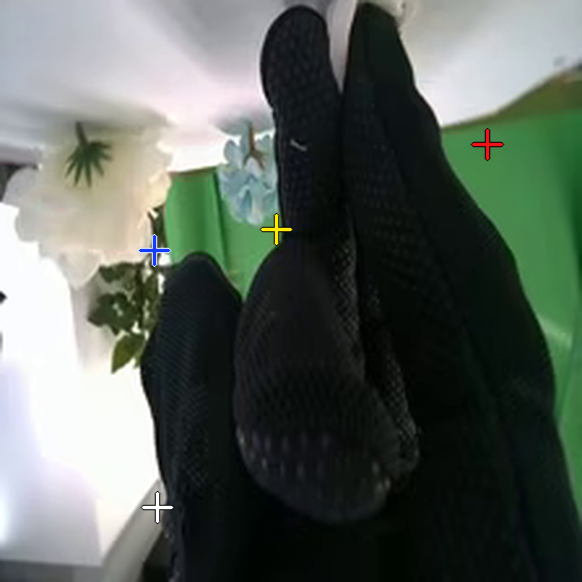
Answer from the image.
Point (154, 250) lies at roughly 2.65 m from the camera.
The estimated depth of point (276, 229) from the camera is 1.24 m.
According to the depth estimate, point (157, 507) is 3.06 m from the camera.
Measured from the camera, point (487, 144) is 1.00 m away.
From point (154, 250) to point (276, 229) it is 1.84 m.
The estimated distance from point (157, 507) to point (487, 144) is 3.34 m.
